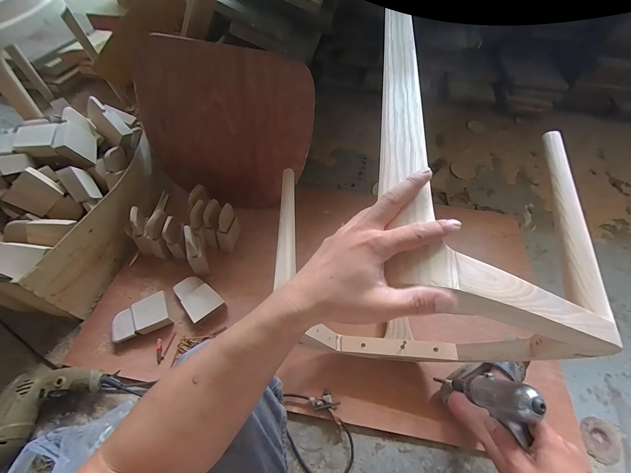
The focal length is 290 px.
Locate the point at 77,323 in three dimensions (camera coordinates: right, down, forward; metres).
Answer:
(-0.661, 0.242, 0.792)

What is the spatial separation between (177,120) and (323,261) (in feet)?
2.704

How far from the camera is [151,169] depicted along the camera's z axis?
0.952m

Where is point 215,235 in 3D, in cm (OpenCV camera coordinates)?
(-30.3, -0.2, 86.7)

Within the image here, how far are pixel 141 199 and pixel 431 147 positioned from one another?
1.165 meters

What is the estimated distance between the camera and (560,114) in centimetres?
138.4

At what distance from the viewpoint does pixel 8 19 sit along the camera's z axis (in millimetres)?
755

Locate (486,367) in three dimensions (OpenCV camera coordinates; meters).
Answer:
(0.394, 0.302, 0.657)

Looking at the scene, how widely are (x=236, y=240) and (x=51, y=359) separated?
1.835ft

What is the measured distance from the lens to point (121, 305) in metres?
0.814

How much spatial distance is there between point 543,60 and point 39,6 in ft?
6.400

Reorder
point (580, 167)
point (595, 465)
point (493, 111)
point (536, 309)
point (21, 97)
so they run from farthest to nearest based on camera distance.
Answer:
point (493, 111) → point (580, 167) → point (21, 97) → point (595, 465) → point (536, 309)

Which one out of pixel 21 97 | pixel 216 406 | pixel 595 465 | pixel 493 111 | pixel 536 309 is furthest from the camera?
pixel 493 111

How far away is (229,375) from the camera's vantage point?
24.4cm

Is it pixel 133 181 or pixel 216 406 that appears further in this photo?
pixel 133 181

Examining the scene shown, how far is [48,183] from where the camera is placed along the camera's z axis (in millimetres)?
688

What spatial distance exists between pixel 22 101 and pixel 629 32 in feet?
7.312

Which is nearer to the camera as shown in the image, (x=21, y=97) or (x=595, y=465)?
(x=595, y=465)

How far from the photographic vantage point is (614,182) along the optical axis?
1198mm

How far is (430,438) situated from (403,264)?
597 millimetres

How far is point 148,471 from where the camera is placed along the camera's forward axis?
9.34 inches

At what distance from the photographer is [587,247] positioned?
0.498m

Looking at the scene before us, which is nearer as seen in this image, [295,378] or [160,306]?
[295,378]
